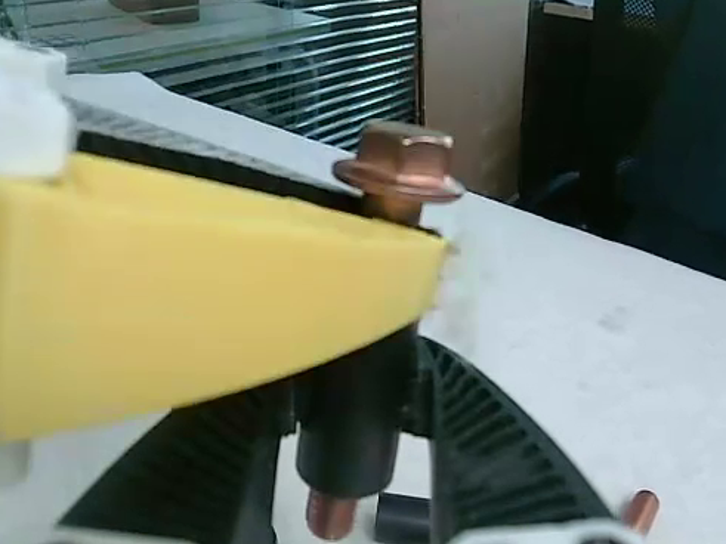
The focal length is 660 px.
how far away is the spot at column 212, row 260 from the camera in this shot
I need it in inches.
3in
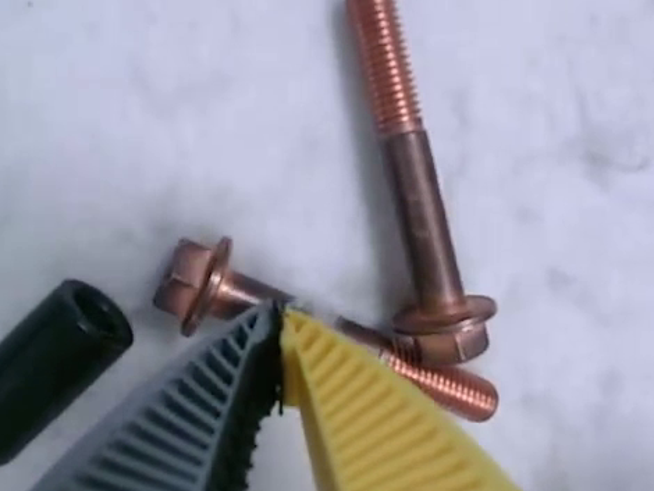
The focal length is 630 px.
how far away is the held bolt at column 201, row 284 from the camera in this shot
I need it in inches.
5in
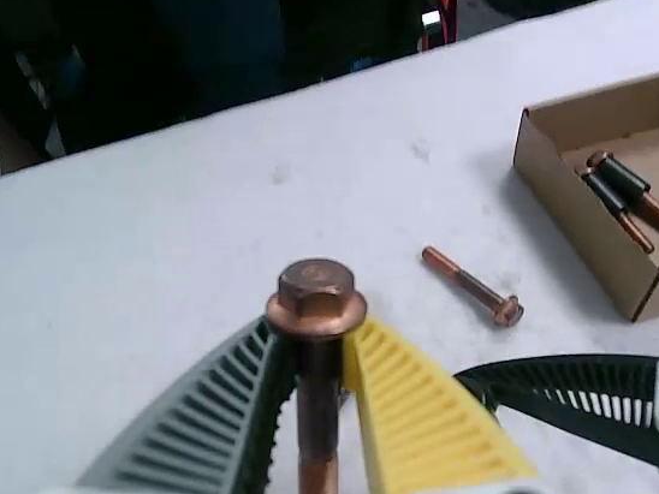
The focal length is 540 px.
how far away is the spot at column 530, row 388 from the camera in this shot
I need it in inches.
7in
